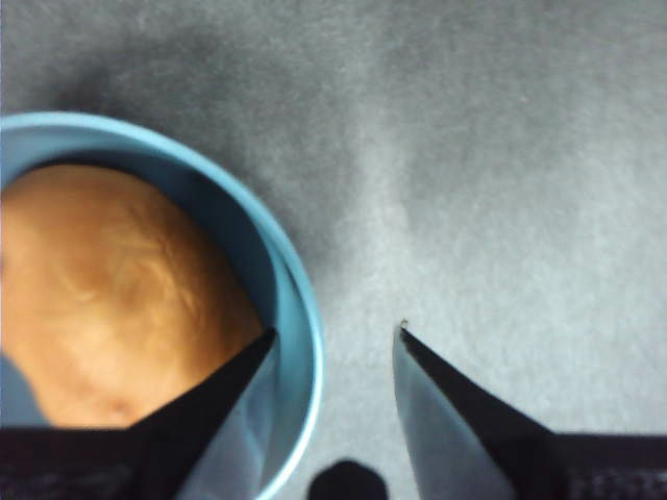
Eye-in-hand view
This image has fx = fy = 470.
Measure the sideways offset of the blue bowl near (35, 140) from the jaws. Give it in cm. Round it.
=> Left: 7 cm.
If I want the jaws centered on the blue bowl vertically in the wrist view, how far up or down do I go? Give it in cm. Round it.
=> Up: 6 cm.
